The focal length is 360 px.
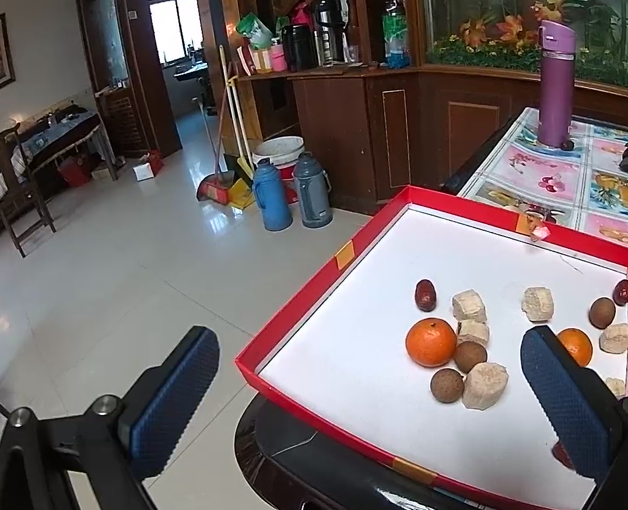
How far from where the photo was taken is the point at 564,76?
422 mm

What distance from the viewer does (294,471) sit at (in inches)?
7.75

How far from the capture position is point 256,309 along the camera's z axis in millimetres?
1407

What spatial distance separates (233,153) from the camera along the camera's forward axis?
219.9 cm

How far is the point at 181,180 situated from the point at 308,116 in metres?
1.433

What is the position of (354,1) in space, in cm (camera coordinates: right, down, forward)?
(14.2, -114.0, 132.1)

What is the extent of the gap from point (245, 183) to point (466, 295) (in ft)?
6.874

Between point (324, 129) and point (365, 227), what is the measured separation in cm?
144.9

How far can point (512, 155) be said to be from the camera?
0.471 metres

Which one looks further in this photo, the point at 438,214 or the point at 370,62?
the point at 370,62

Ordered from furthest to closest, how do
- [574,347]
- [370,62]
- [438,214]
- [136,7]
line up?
1. [136,7]
2. [370,62]
3. [438,214]
4. [574,347]

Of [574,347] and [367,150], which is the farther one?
[367,150]

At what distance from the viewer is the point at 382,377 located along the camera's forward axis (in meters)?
0.232

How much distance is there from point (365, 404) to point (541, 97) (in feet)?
1.863

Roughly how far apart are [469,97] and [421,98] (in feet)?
0.733

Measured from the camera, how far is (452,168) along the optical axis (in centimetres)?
151.5

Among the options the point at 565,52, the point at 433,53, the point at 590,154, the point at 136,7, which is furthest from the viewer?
the point at 136,7

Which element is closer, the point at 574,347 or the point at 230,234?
the point at 574,347

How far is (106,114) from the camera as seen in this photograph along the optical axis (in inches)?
138.54

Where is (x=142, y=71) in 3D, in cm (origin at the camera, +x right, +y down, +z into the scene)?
(-170.3, -167.4, 281.5)

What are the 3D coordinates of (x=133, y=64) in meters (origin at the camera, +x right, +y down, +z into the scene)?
(-1.799, -1.729, 2.758)

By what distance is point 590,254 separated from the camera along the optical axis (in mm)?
271

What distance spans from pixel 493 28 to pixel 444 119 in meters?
0.468
